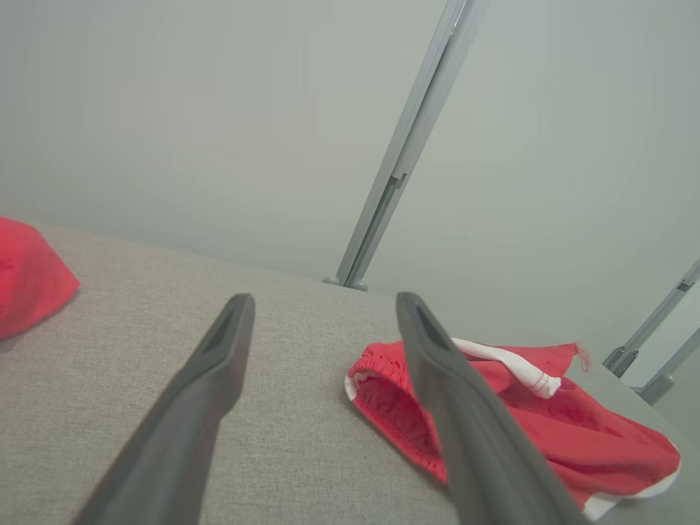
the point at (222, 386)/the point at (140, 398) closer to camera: the point at (222, 386)
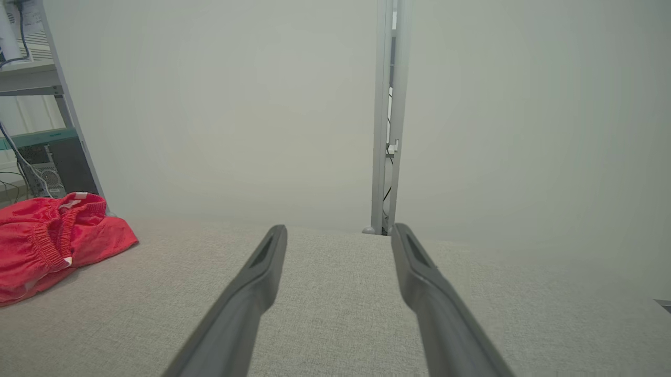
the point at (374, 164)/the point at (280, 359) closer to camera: the point at (280, 359)
